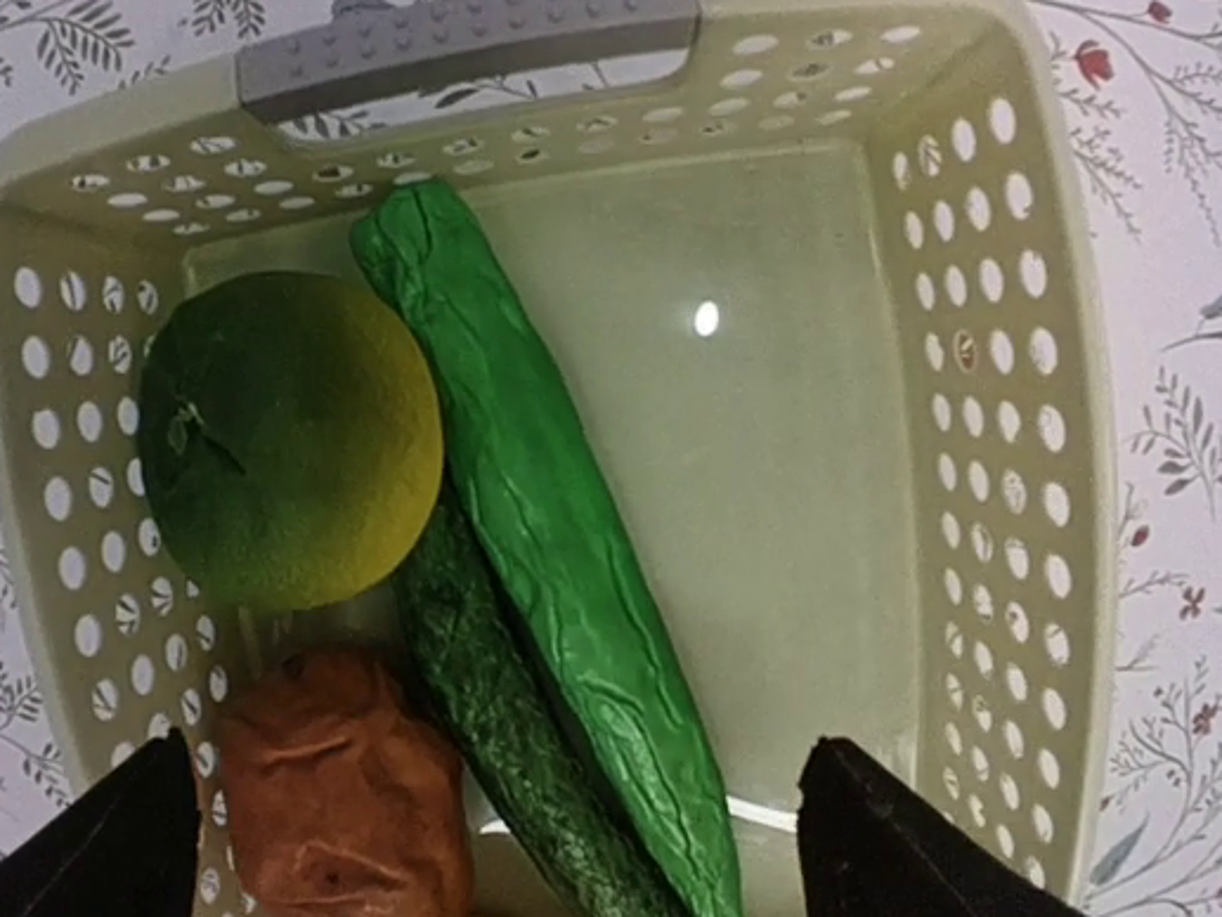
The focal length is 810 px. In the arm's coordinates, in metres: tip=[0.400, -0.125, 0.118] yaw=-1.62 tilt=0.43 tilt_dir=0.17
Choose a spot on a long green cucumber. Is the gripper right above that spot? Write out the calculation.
Long green cucumber: at (540, 511)
Where the gripper would land: (536, 597)
Error right in the image ≈ 0.000 m
Error up in the image ≈ 0.020 m
Image right, in the arm's axes = (cos(yaw), sin(yaw)) = (cos(-1.62), sin(-1.62)) = (-0.049, -0.999)
Image up, in the arm's axes = (-sin(yaw), cos(yaw)) = (0.999, -0.049)
Move = error right × image right + error up × image up = 0.000 × (-0.049, -0.999) + 0.020 × (0.999, -0.049) = (0.020, -0.001) m
Goal = tip + move = (0.400, -0.125) + (0.020, -0.001) = (0.420, -0.126) m
Length of the move = √(0.020² + (-0.001)²) = 0.02002 m
Lined up (within 0.02 m)? 0.02002 ≥ 0.02, so no
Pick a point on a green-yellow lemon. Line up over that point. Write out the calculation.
Green-yellow lemon: at (291, 440)
Where the gripper would land: (536, 597)
Error right in the image ≈ -0.042 m
Error up in the image ≈ 0.040 m
Image right, in the arm's axes = (cos(yaw), sin(yaw)) = (cos(-1.62), sin(-1.62)) = (-0.049, -0.999)
Image up, in the arm's axes = (-sin(yaw), cos(yaw)) = (0.999, -0.049)
Move = error right × image right + error up × image up = -0.042 × (-0.049, -0.999) + 0.040 × (0.999, -0.049) = (0.042, 0.040) m
Goal = tip + move = (0.400, -0.125) + (0.042, 0.040) = (0.442, -0.085) m
Length of the move = √(0.042² + 0.040²) = 0.058 m
Lined up before moving (within 0.02 m)? 0.058 ≥ 0.02, so no
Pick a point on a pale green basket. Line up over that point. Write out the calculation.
Pale green basket: at (469, 38)
Where the gripper would land: (536, 597)
Error right in the image ≈ -0.008 m
Error up in the image ≈ 0.107 m
Image right, in the arm's axes = (cos(yaw), sin(yaw)) = (cos(-1.62), sin(-1.62)) = (-0.049, -0.999)
Image up, in the arm's axes = (-sin(yaw), cos(yaw)) = (0.999, -0.049)
Move = error right × image right + error up × image up = -0.008 × (-0.049, -0.999) + 0.107 × (0.999, -0.049) = (0.107, 0.003) m
Goal = tip + move = (0.400, -0.125) + (0.107, 0.003) = (0.507, -0.122) m
Length of the move = √(0.107² + 0.003²) = 0.107 m
Lined up before moving (within 0.02 m)? 0.107 ≥ 0.02, so no
